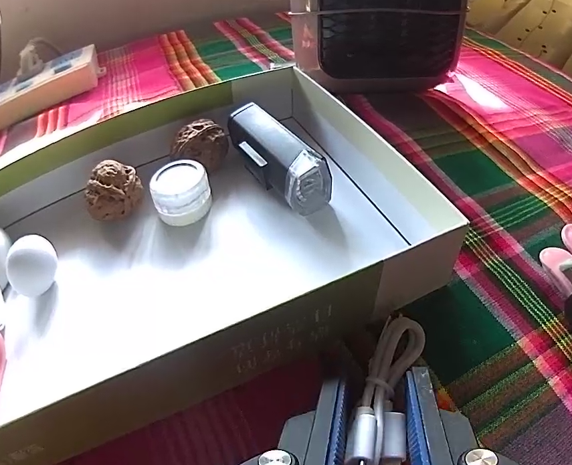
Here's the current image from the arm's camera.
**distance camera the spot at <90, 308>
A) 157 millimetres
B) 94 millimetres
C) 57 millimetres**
A) 157 millimetres

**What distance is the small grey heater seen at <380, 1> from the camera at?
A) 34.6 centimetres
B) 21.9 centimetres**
B) 21.9 centimetres

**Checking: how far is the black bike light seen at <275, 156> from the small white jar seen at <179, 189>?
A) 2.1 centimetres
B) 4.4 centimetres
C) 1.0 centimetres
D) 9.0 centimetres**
B) 4.4 centimetres

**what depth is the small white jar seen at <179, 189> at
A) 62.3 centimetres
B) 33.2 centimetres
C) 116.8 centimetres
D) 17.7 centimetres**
D) 17.7 centimetres

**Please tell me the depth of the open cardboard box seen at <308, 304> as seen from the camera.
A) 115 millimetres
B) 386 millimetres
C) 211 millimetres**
A) 115 millimetres

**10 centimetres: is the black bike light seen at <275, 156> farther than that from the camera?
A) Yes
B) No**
A) Yes

